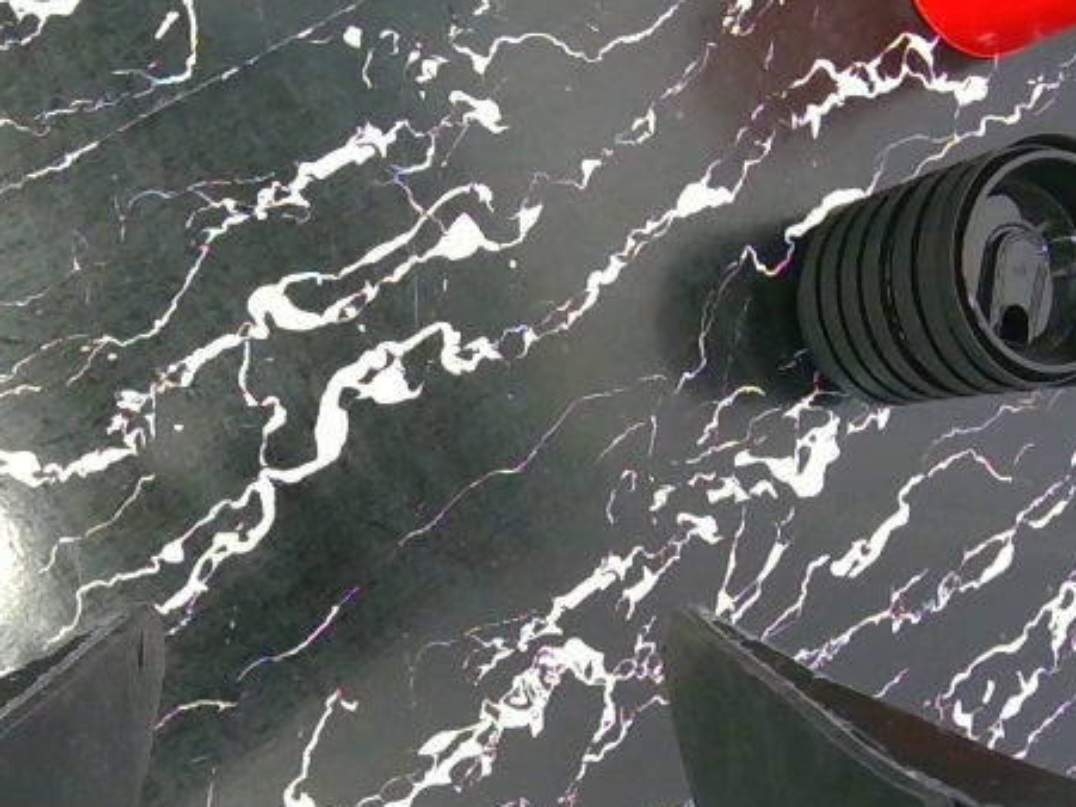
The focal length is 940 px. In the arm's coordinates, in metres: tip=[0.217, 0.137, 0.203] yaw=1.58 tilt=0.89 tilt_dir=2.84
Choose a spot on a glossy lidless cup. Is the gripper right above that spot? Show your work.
Glossy lidless cup: pixel (993, 275)
Going straight down, the gripper lands at: (230, 540)
Offset right in the image ≈ 0.269 m
Offset up in the image ≈ 0.094 m
Image right, in the arm's axes = (cos(yaw), sin(yaw)) = (cos(1.58), sin(1.58)) = (-0.009, 1.000)
Image up, in the arm's axes = (-sin(yaw), cos(yaw)) = (-1.000, -0.009)
Move = offset right × image right + offset up × image up = 0.269 × (-0.009, 1.000) + 0.094 × (-1.000, -0.009) = (-0.096, 0.268) m
Goal = tip + move = (0.217, 0.137) + (-0.096, 0.268) = (0.121, 0.405) m
Length of the move = √((-0.096)² + 0.268²) = 0.285 m
Lined up (within 0.02 m)? 0.285 ≥ 0.02, so no
